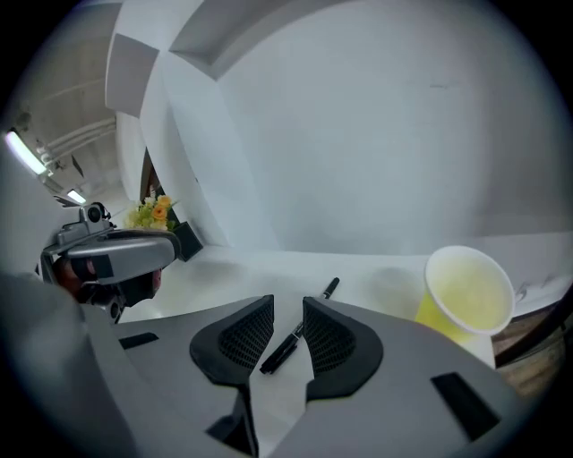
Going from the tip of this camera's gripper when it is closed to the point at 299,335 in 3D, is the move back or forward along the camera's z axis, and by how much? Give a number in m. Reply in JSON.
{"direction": "forward", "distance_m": 0.023}

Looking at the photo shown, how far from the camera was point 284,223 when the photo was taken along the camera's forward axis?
1.651 feet

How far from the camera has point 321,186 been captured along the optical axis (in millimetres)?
365

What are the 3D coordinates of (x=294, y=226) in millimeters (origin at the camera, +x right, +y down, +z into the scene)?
(23, -11, 491)

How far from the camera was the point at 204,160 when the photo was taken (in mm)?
316

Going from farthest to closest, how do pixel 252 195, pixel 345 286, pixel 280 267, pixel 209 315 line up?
1. pixel 252 195
2. pixel 280 267
3. pixel 345 286
4. pixel 209 315

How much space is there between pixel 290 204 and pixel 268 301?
1.238ft

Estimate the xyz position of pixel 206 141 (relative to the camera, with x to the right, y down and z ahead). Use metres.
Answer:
(-0.235, -0.255, 0.312)

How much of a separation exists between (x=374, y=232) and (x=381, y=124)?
28.4cm

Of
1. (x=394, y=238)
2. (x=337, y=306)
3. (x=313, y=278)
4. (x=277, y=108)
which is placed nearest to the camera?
(x=337, y=306)

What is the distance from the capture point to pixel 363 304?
0.137m

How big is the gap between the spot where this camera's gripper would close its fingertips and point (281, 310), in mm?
84

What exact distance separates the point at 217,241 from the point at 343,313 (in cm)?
44.7

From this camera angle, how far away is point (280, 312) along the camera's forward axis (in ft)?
0.542

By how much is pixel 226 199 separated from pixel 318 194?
0.900 feet

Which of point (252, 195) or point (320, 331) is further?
point (252, 195)

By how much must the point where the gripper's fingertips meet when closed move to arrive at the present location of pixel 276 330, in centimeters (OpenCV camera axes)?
(-0.7, 7.2, 3.7)

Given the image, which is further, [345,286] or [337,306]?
[345,286]

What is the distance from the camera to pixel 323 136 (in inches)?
11.41

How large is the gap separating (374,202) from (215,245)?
52.7 centimetres

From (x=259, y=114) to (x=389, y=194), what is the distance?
1.391 ft

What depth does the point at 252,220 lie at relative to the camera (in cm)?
46.6

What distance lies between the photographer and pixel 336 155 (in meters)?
0.302

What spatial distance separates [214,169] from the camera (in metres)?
0.343

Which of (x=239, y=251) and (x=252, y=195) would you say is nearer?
(x=239, y=251)

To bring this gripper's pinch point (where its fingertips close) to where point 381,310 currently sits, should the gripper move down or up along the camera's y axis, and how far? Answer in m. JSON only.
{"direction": "down", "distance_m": 0.039}

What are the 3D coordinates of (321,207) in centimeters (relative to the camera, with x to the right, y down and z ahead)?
(10.4, -7.0, 40.0)
